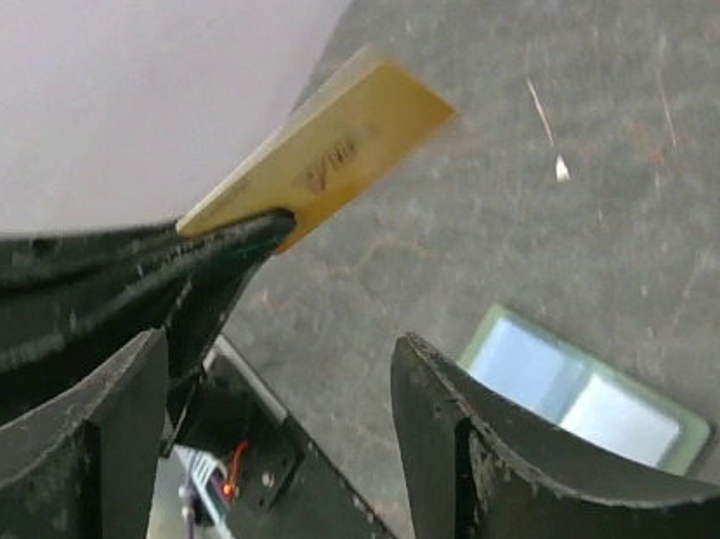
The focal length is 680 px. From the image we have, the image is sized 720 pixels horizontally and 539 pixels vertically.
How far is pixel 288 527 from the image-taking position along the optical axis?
0.540 m

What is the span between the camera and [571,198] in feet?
1.528

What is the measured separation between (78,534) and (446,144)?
0.528 metres

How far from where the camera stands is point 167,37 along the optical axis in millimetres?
780

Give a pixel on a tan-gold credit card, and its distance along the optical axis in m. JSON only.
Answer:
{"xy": [325, 153], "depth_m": 0.209}

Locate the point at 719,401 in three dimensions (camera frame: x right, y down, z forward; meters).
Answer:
(0.176, 0.065, 0.354)

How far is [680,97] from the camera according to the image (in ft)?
1.427

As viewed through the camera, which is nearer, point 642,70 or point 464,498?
point 464,498

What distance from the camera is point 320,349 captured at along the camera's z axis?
60.3 centimetres

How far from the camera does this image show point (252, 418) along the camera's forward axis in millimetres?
620

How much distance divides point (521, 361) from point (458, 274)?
9.9cm

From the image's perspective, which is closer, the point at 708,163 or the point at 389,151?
the point at 389,151

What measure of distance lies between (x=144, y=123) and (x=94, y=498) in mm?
772

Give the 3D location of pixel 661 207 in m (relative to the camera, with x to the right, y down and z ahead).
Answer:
(0.176, -0.037, 0.417)

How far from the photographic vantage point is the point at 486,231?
20.12 inches

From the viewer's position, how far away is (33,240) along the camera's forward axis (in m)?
0.217

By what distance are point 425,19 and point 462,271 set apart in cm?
29.2

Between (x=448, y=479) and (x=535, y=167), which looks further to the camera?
(x=535, y=167)
